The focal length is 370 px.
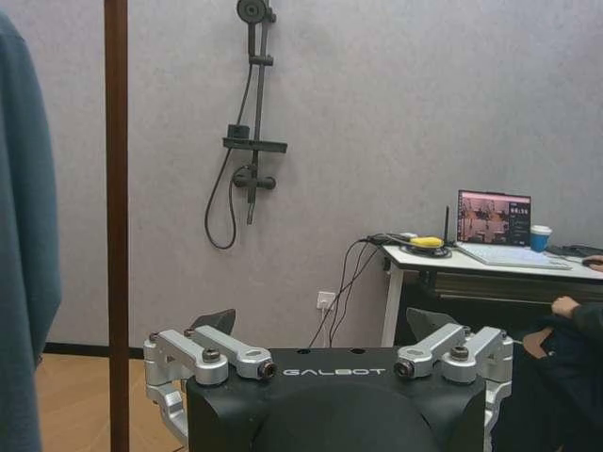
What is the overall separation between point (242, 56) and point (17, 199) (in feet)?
4.312

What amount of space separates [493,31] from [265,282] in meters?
1.542

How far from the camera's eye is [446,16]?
5.327 ft

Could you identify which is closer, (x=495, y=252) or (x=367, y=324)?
(x=495, y=252)

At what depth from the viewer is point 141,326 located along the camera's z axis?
1.833m

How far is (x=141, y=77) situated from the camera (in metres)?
1.633

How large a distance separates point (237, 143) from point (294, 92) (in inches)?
14.04

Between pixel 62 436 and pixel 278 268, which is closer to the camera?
pixel 62 436

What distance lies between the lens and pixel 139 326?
183.3cm

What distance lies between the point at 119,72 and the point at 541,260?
1.564 m

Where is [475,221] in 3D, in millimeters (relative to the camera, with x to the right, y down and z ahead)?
(733, -42, 1581)

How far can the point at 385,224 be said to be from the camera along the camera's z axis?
177.9cm

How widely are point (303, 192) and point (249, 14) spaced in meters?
0.759

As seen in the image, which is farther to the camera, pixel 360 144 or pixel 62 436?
pixel 360 144

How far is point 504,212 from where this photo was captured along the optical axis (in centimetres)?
160.3

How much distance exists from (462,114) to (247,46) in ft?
3.329

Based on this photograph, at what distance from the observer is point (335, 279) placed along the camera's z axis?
5.970 feet

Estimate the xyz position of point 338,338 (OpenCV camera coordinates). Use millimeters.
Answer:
(177, 537, 1863)

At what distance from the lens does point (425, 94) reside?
1680 mm

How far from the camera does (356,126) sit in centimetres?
169.5

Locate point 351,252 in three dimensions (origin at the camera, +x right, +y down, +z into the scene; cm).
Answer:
(23.4, 10.3, 179.2)
